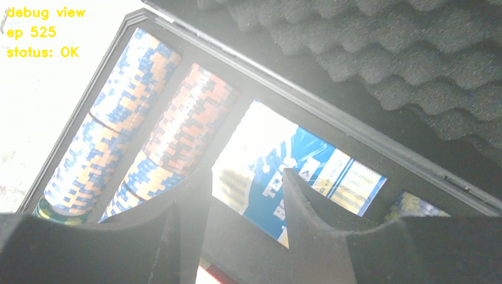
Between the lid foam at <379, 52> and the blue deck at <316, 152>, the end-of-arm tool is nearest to the blue deck.
